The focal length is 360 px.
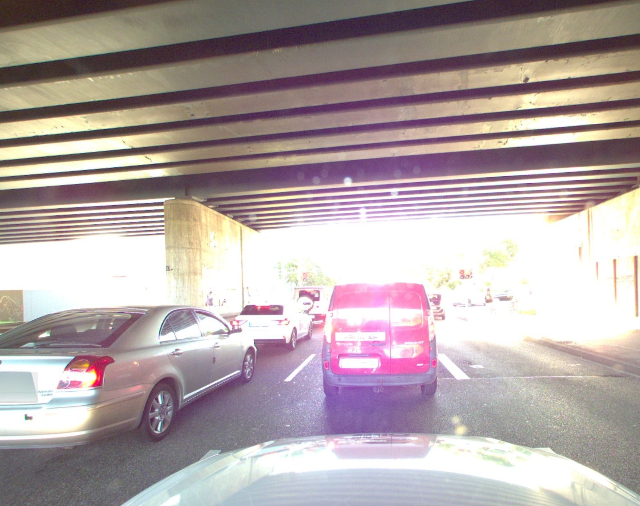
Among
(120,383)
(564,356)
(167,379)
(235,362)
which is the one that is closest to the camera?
(120,383)

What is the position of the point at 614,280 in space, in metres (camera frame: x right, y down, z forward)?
(10.61, 0.91, 11.49)

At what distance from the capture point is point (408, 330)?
4.96 m

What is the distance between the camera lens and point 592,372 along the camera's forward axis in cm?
596

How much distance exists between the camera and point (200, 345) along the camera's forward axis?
4.97 metres

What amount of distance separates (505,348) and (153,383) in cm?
856

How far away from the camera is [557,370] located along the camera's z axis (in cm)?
624

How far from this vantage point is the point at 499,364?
23.2 ft

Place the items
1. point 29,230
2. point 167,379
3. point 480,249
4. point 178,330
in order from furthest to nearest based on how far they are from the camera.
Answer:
point 480,249 → point 29,230 → point 178,330 → point 167,379

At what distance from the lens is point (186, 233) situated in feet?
44.2

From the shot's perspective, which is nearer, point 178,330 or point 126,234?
point 178,330

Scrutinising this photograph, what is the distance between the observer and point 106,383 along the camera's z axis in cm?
344

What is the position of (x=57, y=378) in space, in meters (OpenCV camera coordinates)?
(-2.19, 1.07, 3.36)

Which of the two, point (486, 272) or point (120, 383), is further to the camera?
point (486, 272)

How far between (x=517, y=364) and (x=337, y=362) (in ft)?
14.8

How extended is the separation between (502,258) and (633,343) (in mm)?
63379

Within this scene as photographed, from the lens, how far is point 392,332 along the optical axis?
4.96 meters

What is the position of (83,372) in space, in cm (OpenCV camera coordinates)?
(-204, 106, 344)

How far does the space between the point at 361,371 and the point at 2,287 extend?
35.5m

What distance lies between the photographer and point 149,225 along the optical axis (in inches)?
781

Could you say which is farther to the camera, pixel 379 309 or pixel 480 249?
pixel 480 249

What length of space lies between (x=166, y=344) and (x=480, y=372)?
542cm

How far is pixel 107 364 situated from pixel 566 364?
7.89m
